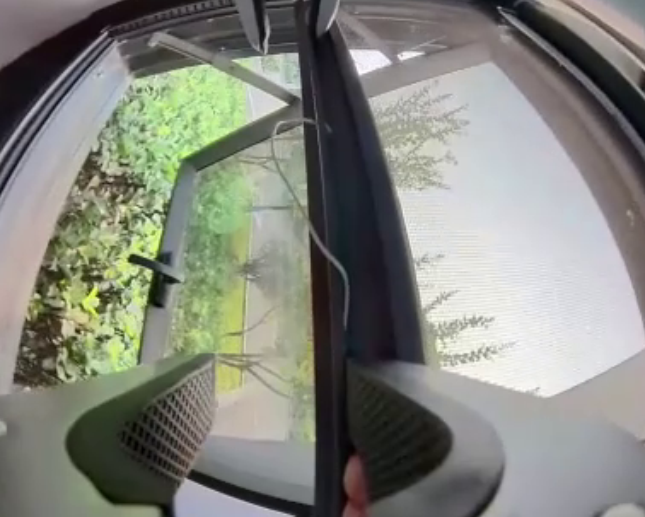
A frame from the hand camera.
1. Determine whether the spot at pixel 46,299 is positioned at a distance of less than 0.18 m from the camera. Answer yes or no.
no
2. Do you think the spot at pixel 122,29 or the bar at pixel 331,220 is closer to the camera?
bar at pixel 331,220
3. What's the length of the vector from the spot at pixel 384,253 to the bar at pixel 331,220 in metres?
0.027
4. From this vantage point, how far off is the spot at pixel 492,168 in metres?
0.338
